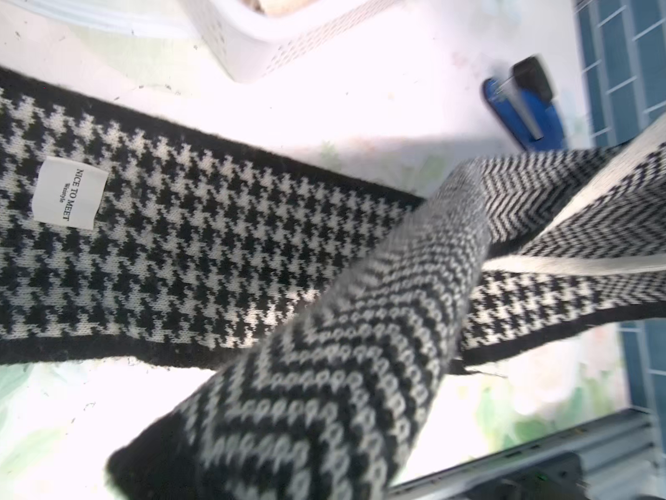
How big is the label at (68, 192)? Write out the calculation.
True size ~ 4.7 cm
Opposite edges: (61, 225), (76, 161)
Apparent size = sqrt((76 - 61)**2 + (225 - 161)**2) = 66 px
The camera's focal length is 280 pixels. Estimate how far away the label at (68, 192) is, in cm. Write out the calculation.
Distance from the camera = focal length * true size / apparent size = 280 * 4.7 / 66 = 19.9 cm
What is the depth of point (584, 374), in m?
0.415
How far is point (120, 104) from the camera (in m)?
0.229
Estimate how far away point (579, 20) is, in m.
0.528
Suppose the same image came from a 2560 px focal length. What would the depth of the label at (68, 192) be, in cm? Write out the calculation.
Distance from the camera = focal length * true size / apparent size = 2560 * 4.7 / 66 = 182.3 cm
